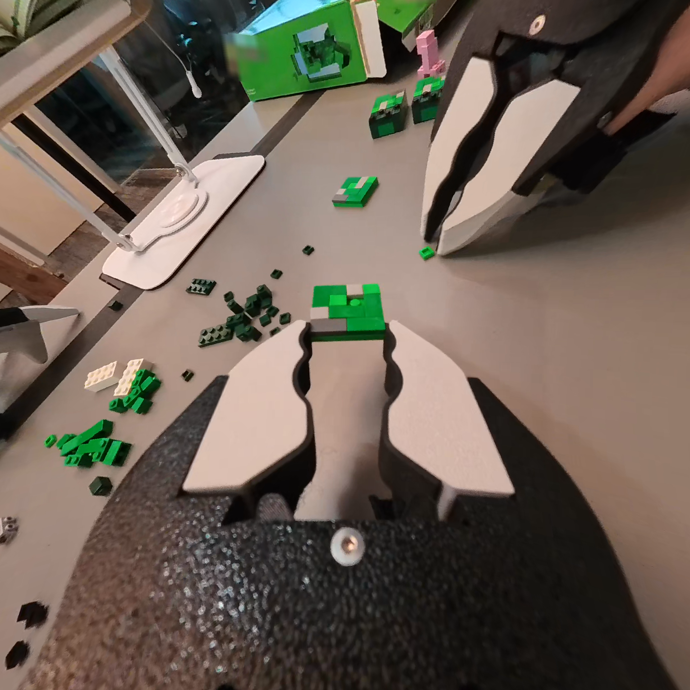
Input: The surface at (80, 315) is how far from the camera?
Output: 35.0 cm
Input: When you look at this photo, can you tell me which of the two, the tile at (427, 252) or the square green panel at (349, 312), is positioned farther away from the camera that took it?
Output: the tile
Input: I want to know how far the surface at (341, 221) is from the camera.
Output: 25.5 cm
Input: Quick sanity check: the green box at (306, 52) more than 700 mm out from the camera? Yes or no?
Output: no
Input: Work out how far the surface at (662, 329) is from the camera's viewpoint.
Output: 13.1 cm
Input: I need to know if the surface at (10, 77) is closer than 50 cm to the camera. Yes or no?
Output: yes
